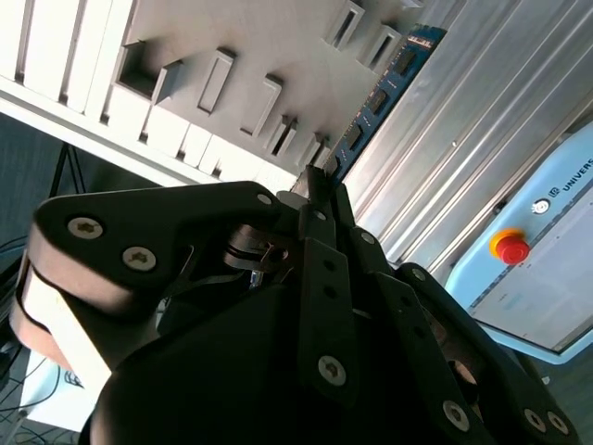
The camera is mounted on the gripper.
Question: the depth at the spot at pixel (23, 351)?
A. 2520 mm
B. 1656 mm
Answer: B

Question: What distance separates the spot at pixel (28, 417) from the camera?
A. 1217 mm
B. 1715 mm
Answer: B

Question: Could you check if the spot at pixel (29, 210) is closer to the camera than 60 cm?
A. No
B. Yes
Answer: A

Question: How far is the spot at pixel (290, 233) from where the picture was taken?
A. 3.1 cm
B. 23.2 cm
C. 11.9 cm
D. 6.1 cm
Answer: C

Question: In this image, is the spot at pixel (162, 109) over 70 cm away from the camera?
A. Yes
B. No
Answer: B

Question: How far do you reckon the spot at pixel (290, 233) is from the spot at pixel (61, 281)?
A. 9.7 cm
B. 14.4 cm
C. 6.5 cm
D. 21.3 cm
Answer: C

